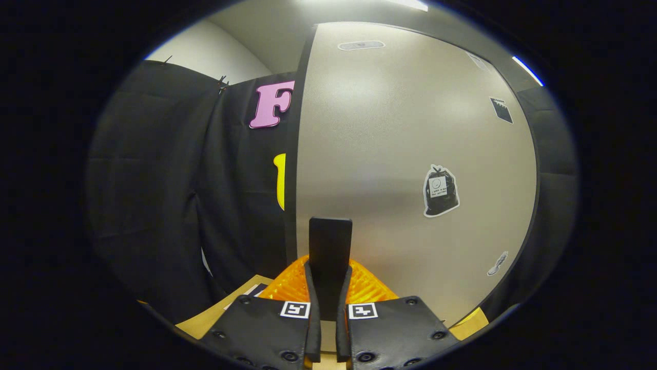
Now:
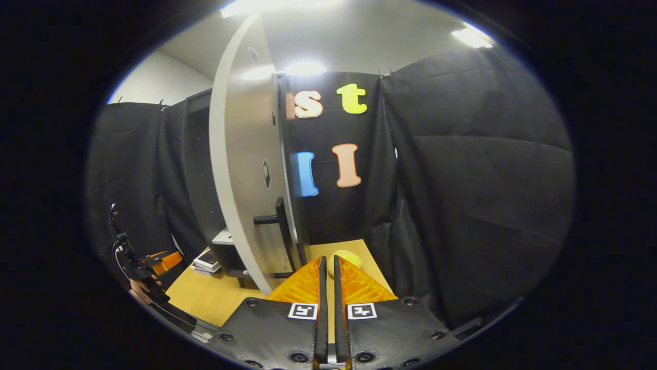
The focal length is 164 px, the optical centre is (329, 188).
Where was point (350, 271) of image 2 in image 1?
on the gripper
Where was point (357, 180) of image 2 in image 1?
hidden
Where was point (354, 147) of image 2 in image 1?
hidden
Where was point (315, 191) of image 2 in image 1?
hidden
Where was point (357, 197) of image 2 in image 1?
hidden
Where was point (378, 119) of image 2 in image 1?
hidden
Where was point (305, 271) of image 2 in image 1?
on the gripper
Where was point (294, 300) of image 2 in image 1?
on the gripper
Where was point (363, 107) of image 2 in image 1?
hidden
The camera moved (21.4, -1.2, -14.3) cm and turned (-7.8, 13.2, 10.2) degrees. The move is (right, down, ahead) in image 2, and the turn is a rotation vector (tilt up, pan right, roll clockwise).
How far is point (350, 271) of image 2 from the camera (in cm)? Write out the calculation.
Match in image 1: it moves with the camera, so can't triangulate
Depth by eye ≈ 10.5 cm
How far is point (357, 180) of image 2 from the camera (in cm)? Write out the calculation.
Match in image 1: hidden, so can't triangulate
Depth by eye ≈ 108.1 cm
